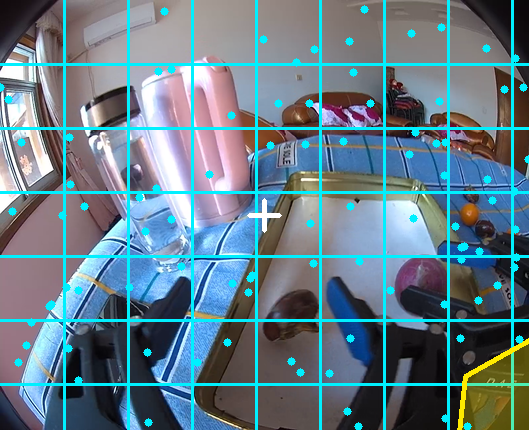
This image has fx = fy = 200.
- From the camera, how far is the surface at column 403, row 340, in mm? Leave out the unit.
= 56
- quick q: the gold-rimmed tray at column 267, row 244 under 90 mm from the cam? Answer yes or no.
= No.
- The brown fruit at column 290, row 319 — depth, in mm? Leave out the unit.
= 109
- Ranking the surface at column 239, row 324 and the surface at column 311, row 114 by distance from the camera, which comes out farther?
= surface at column 311, row 114
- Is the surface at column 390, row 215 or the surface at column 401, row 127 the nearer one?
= surface at column 390, row 215
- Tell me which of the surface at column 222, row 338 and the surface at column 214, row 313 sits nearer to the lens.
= surface at column 222, row 338
